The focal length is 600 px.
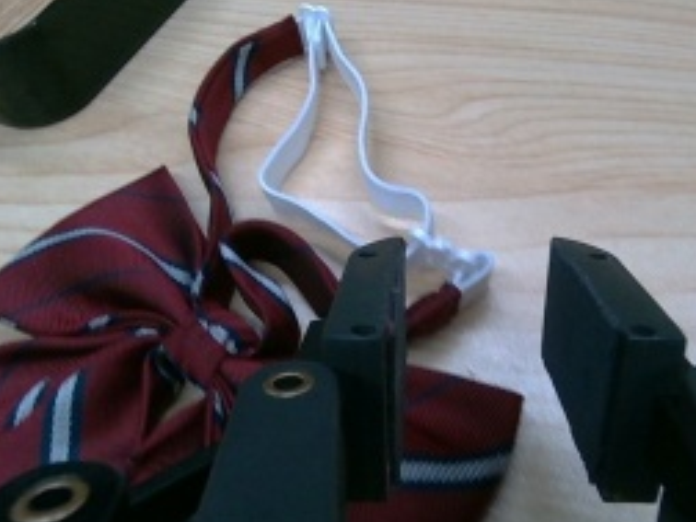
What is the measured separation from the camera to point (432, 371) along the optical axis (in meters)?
0.128

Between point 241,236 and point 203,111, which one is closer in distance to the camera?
point 241,236

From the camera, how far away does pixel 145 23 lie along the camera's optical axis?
0.215m

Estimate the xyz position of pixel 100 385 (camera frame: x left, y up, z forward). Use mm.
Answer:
(51, -26, 133)

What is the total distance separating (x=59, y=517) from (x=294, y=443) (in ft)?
0.071

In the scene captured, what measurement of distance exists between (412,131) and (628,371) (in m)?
0.120

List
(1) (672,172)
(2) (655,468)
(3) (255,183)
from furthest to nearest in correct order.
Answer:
1. (3) (255,183)
2. (1) (672,172)
3. (2) (655,468)

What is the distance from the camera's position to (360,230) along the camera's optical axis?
6.33 inches

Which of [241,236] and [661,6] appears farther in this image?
[661,6]

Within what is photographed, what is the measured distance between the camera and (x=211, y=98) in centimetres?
18.4

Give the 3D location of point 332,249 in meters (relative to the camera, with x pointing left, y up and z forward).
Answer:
(0.003, 0.003, 0.159)

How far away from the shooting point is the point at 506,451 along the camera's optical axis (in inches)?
4.50

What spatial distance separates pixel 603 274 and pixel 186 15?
0.633ft

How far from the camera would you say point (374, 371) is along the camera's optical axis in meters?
0.073

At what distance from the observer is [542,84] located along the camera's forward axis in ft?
0.587

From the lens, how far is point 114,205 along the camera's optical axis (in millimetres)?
169

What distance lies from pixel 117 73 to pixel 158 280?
10.2 centimetres

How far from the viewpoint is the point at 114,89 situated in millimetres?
209

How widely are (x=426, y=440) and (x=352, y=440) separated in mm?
46

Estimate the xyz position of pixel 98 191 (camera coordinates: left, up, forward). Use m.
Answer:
(0.071, 0.020, 0.184)

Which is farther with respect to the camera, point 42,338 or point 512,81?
point 512,81

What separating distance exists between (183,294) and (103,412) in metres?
0.029

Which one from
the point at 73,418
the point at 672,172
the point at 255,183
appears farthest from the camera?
the point at 255,183
